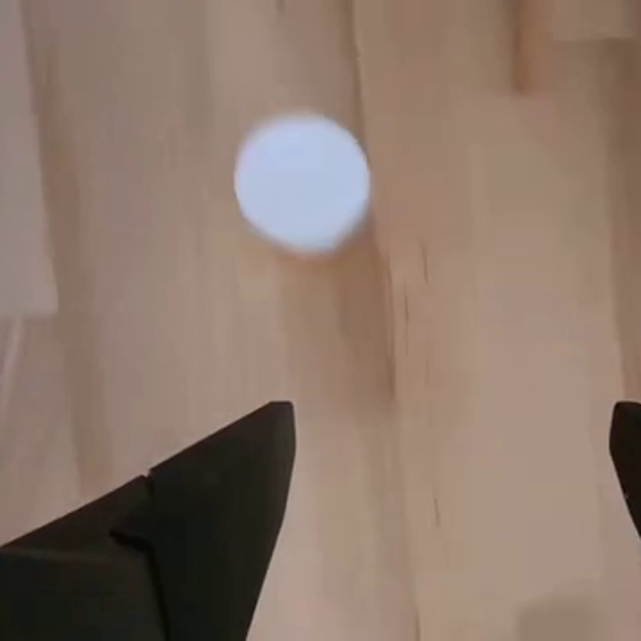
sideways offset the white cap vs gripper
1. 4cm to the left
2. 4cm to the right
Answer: 1.
